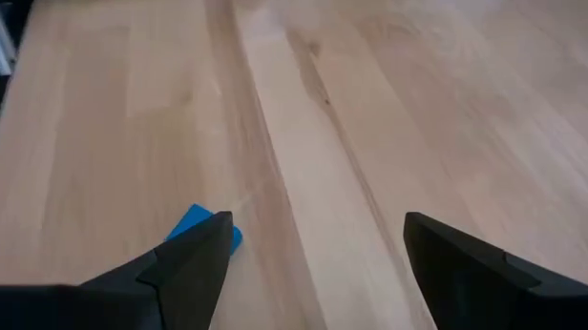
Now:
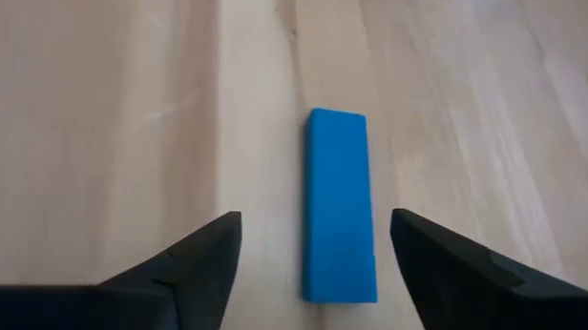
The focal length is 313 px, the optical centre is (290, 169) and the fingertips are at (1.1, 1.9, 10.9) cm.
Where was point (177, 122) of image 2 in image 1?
[255, 207]
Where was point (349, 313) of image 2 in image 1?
out of view
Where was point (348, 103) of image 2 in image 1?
[397, 147]
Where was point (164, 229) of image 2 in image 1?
[270, 305]
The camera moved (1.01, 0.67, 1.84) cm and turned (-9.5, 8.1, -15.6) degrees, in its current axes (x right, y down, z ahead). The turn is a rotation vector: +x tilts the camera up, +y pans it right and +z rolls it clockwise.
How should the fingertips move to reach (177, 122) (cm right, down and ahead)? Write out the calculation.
Same point in image 1: (255, 207)
Lens distortion: small
With the camera's turn undone = (255, 207) rotated by (9.5, -8.1, 15.6) degrees = (208, 139)
Disparity in x = 208 - 177 = 31 px
Pixels from centre = 208 - 290 = -82 px
Depth = (focal length × move right - pixels from centre × move ahead) / disparity = (313 × 1.01 - (-82) × 1.84) / 31 = (316.13 - (-150.88)) / 31 = 467.01 / 31 = 15.1 cm
Right of the camera = (x - centre x) × depth / focal length = (177 - 290) × 15.1 / 313 = -5.5 cm
Down from the camera = (y - centre y) × depth / focal length = (122 - 169) × 15.1 / 313 = -2.3 cm
From the fingertips = (right, down, depth) - fingertips = (-5.5, -2.3, 15.1) - (1.1, 1.9, 10.9) = (-6.6, -4.2, 4.2) cm
Would the fingertips close on that exact spot? no
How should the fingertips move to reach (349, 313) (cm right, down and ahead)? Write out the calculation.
Same point in image 1: out of view, so can't triangulate
Depth ≈ 13.8 cm
Right of the camera = (x - centre x) × depth / focal length = (349 - 290) × 13.8 / 313 = 2.6 cm
Down from the camera = (y - centre y) × depth / focal length = (313 - 169) × 13.8 / 313 = 6.3 cm
From the fingertips = (right, down, depth) - fingertips = (2.6, 6.3, 13.8) - (1.1, 1.9, 10.9) = (1.5, 4.4, 2.9) cm
Would the fingertips close on that exact spot? no
